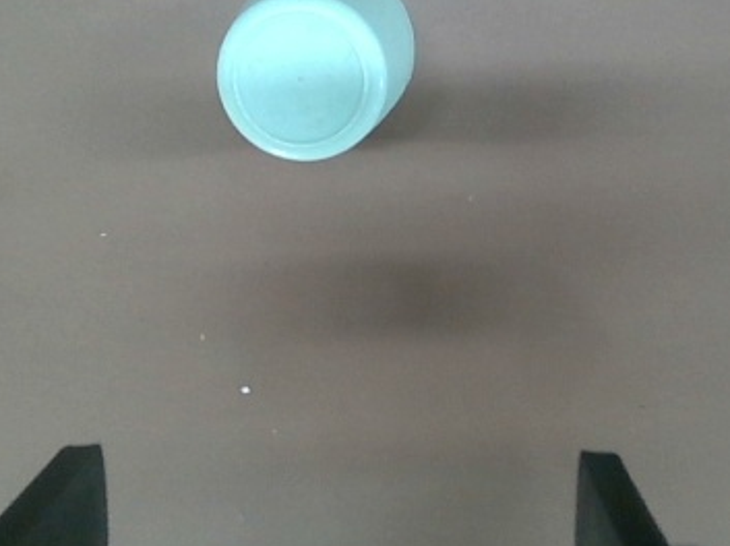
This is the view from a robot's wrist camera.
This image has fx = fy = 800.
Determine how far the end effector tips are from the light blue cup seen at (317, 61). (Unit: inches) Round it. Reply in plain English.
5 inches away.
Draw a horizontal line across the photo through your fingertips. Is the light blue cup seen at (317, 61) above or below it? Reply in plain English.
In the photo, the light blue cup seen at (317, 61) is above the fingertips.
